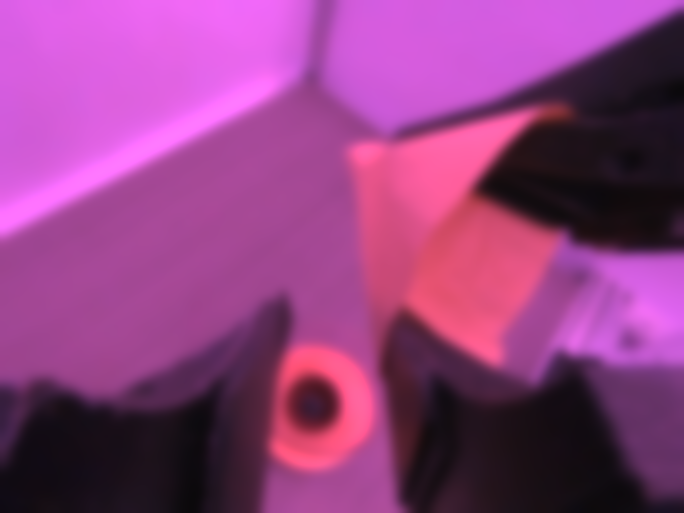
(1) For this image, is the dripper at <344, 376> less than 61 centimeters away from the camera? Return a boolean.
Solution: True
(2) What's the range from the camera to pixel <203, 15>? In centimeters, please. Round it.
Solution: 65 centimeters
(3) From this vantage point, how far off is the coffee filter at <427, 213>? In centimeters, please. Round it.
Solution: 11 centimeters
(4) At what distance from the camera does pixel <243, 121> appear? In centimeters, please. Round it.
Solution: 82 centimeters
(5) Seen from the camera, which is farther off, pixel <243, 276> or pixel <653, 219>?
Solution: Pixel <243, 276>
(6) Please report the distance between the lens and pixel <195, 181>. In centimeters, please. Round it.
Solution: 72 centimeters
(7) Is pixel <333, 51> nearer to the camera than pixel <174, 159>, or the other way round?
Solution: Pixel <174, 159>
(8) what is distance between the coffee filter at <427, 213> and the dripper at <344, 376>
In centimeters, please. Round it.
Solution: 35 centimeters
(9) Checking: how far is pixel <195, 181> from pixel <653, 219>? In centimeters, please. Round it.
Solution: 69 centimeters
